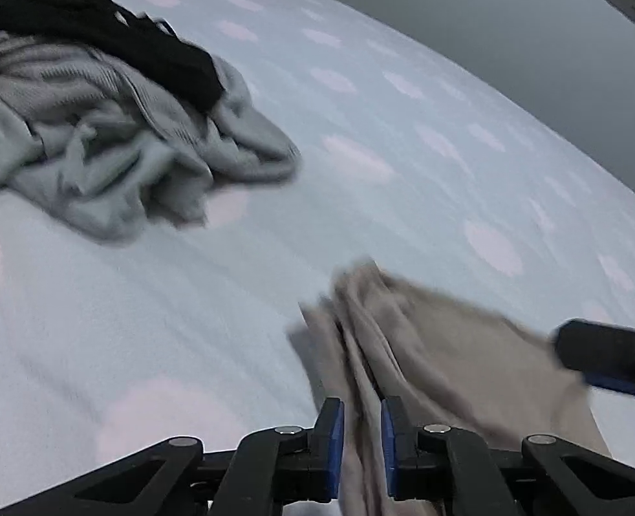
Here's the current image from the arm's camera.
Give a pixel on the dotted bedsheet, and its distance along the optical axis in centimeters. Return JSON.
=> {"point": [429, 134], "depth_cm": 56.4}
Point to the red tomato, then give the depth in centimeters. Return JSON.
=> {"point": null, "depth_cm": null}
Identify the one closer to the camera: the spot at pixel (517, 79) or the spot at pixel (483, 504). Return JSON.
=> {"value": "spot at pixel (483, 504)"}
